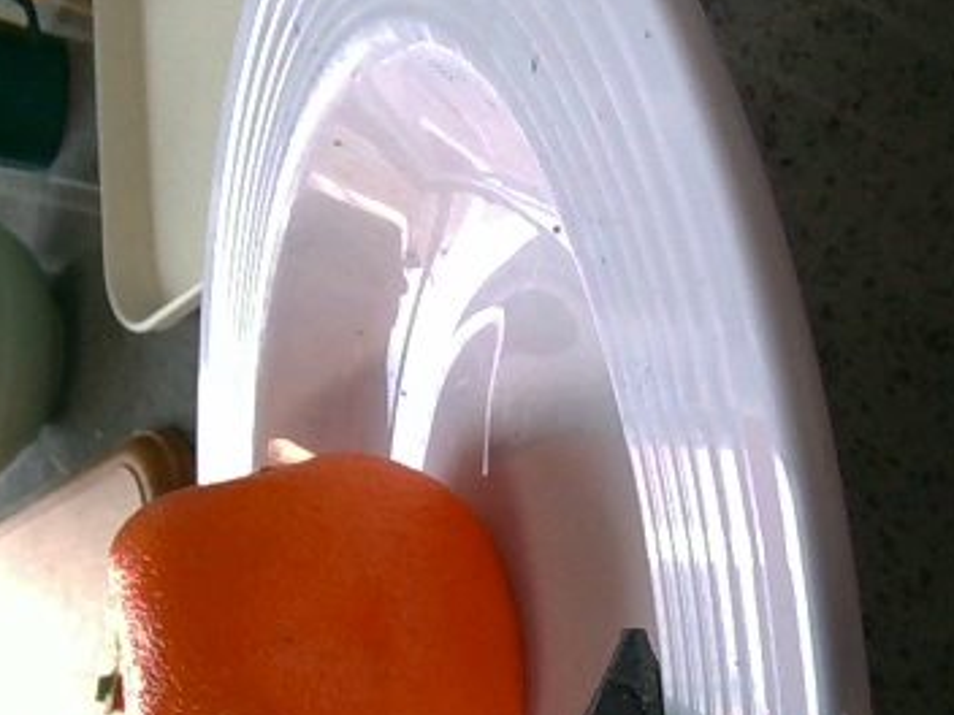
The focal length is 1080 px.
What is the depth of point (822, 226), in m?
0.180
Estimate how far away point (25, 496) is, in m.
0.470
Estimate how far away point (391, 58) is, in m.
0.145
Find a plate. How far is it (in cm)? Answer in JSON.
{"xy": [500, 269], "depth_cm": 16.3}
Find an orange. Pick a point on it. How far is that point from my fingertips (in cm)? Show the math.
Where the fingertips would meet: at (708, 661), depth ≈ 10.0 cm
Orange: at (318, 635), depth ≈ 14.5 cm
Ahead = object depth − fingertip depth = 14.5 − 10.0 = 4.5 cm
Right of the fingertips ≈ -4.9 cm
Down from the fingertips ≈ 0.7 cm
Total distance = √(ahead² + right² + down²) = √(4.5² + (-4.9)² + 0.7²) = 6.7 cm
